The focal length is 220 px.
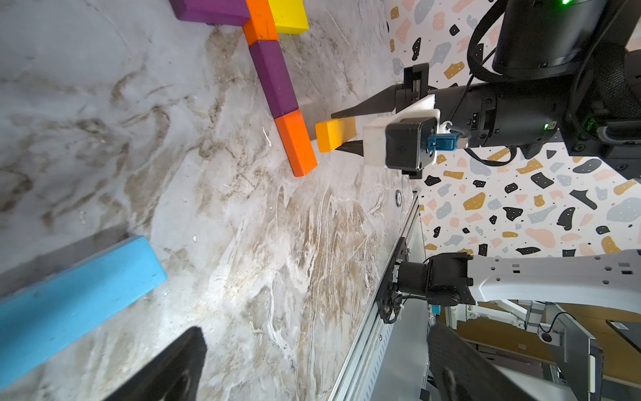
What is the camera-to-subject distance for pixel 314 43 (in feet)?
0.941

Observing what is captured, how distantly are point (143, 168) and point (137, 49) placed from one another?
6.8 cm

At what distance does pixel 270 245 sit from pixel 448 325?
1431mm

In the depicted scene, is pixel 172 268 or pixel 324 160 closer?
pixel 172 268

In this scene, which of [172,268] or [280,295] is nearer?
[172,268]

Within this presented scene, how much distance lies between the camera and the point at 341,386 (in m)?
0.320

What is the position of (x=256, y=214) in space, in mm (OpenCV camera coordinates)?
(-54, 6, 206)

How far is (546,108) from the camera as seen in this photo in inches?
7.50

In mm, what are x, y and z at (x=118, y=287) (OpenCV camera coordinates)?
(-102, 38, 116)

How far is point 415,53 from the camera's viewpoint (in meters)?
0.565

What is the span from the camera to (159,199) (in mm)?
144

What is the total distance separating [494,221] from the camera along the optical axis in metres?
0.651

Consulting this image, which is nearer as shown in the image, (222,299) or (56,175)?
(56,175)

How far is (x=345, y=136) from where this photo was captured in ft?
0.894

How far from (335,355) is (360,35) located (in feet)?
1.606

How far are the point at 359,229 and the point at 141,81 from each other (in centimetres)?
31.3

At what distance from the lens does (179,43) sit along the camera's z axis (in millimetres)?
157

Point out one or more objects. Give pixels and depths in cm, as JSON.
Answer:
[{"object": "light blue block", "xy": [76, 298], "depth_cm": 10.4}]
